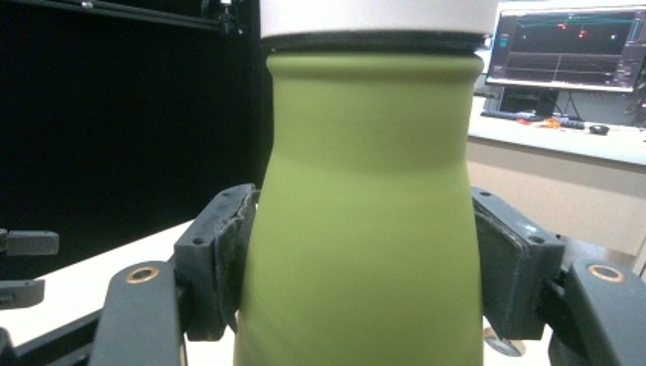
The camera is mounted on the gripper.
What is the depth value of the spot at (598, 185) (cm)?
In camera coordinates, the spot at (598, 185) has a depth of 125.7 centimetres.
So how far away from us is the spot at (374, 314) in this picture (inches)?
Along the camera's viewing axis, the spot at (374, 314) is 2.6 inches out.
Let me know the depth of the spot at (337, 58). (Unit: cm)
The camera is separated from the spot at (337, 58) by 5.7 centimetres.
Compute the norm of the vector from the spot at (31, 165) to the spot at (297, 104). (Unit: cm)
The Euclidean distance from the spot at (31, 165) to the spot at (297, 104) measures 132.6 centimetres.
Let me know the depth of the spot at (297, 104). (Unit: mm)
The spot at (297, 104) sits 63 millimetres from the camera.
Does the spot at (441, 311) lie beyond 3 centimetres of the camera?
Yes
